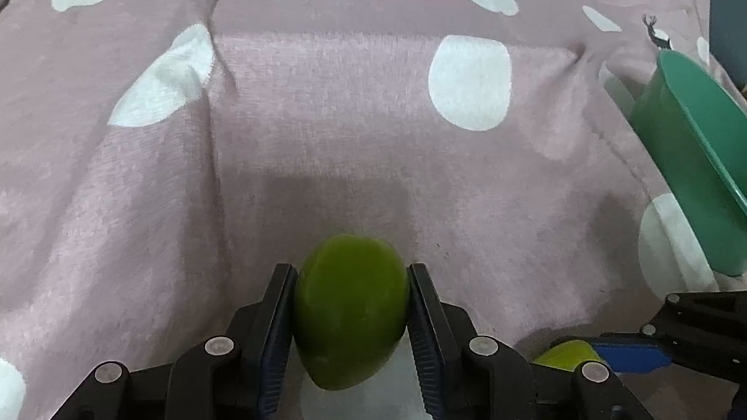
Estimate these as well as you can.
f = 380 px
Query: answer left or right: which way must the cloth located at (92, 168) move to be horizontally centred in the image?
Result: right
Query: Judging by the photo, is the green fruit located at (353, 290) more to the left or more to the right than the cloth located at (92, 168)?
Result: right
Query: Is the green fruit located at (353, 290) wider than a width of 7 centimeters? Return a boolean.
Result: false
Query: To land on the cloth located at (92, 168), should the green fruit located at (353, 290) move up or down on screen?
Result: up
